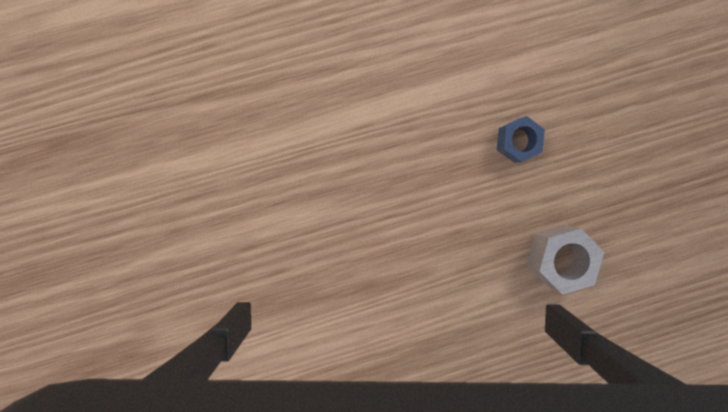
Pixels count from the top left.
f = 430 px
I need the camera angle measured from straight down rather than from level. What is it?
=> 5 degrees
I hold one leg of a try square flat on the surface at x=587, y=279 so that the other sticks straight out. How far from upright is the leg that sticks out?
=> 1 degree
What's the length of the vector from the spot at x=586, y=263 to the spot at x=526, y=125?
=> 9.9 cm
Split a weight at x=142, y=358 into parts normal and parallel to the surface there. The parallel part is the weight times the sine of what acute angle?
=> 0 degrees
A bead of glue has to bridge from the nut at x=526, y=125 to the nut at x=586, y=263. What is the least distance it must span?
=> 5.1 cm
